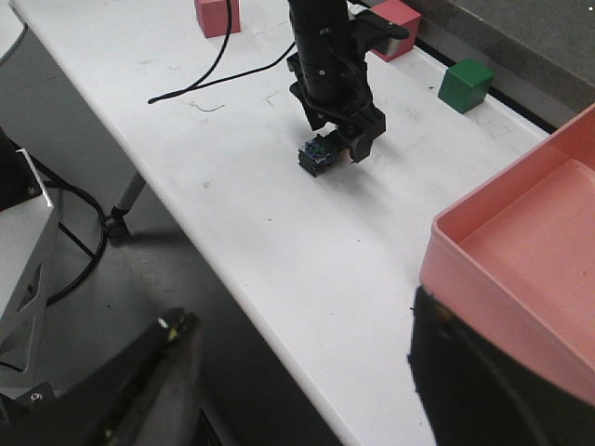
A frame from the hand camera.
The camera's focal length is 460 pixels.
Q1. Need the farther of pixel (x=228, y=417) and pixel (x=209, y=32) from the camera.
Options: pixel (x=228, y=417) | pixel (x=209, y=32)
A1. pixel (x=228, y=417)

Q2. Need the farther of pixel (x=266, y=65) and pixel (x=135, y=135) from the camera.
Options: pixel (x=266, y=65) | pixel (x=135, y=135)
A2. pixel (x=266, y=65)

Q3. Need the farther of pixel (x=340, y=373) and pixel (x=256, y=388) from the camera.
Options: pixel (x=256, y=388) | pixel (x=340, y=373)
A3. pixel (x=256, y=388)

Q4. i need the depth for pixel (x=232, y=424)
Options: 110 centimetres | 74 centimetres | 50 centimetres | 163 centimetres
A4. 110 centimetres

